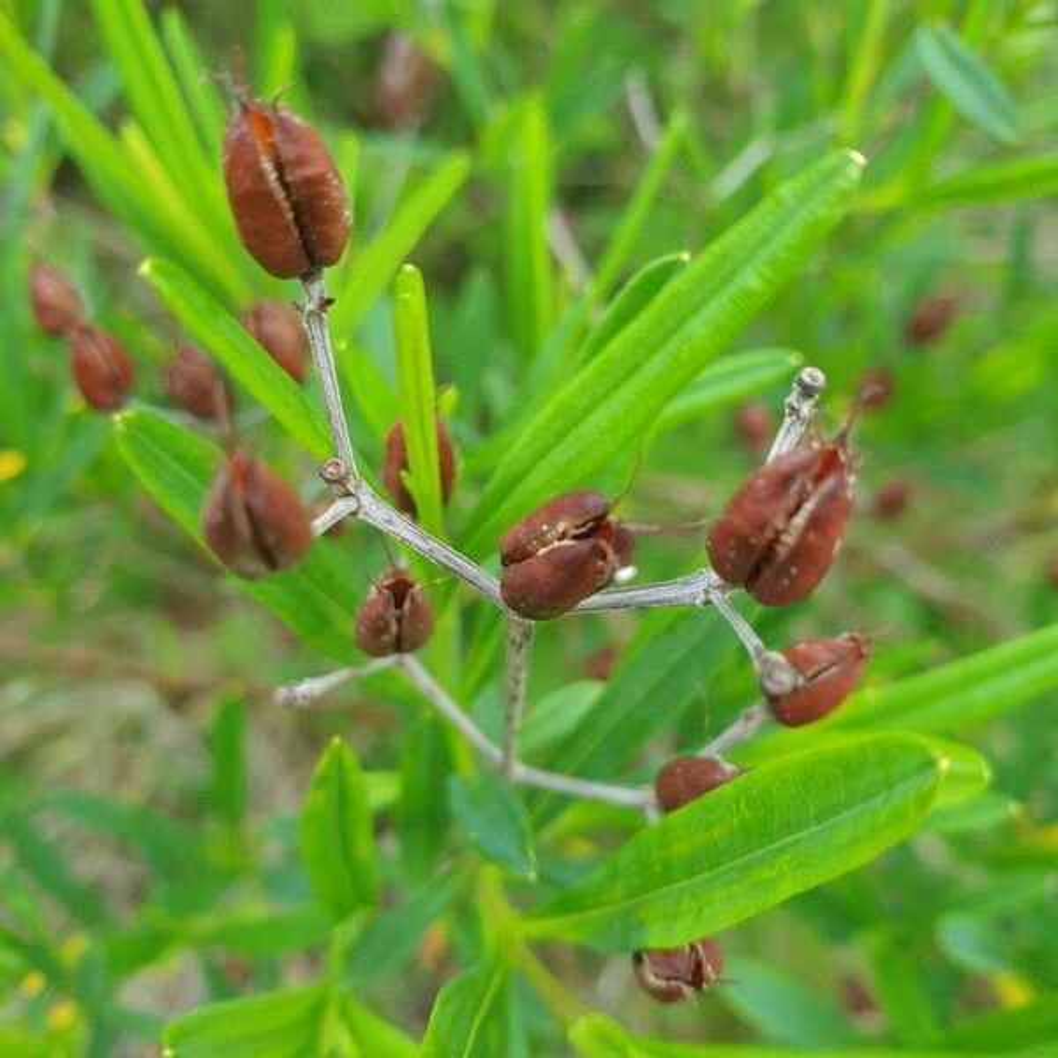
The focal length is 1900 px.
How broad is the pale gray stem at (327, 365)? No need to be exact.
1 mm

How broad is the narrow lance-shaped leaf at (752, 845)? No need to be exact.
7 mm

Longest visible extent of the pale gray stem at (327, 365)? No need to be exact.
12 mm

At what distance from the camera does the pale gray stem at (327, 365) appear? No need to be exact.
104 mm

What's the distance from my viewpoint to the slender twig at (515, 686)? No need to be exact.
116 mm

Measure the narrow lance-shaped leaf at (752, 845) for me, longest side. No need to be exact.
25 mm

